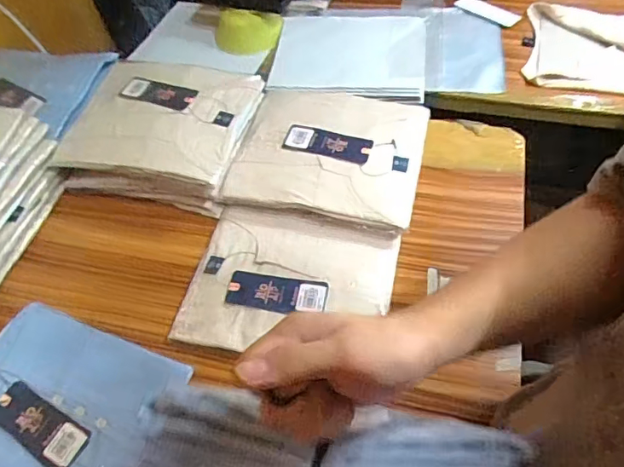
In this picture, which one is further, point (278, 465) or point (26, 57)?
point (26, 57)

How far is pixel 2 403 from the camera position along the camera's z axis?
537 mm

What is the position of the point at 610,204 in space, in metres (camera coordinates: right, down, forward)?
(0.218, -0.021, 0.362)

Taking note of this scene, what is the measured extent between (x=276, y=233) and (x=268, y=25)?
42.2 centimetres

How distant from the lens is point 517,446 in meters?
0.318

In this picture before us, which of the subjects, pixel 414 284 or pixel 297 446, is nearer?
pixel 297 446

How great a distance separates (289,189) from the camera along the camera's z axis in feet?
2.107

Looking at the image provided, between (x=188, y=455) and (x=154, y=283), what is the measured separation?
1.133ft

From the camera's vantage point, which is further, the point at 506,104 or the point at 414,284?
the point at 506,104

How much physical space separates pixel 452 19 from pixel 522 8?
5.44 inches

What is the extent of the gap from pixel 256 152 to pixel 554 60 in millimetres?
514

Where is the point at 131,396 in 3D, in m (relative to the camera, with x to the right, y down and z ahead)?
(-0.196, 0.177, 0.536)

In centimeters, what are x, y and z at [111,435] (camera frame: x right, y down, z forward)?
(-21.1, 21.2, 51.9)

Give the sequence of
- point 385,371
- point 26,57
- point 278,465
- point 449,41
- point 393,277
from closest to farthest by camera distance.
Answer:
point 385,371
point 278,465
point 393,277
point 26,57
point 449,41

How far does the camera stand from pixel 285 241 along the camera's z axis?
640 mm

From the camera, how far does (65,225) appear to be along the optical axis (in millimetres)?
703

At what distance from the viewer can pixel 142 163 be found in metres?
0.647

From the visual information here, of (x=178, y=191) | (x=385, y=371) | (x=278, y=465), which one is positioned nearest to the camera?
(x=385, y=371)

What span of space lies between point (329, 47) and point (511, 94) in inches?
13.10

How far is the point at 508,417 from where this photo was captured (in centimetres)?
47.1

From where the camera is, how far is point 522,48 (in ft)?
2.808

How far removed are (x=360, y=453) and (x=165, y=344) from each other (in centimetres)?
33.9

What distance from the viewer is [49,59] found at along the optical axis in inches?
30.82
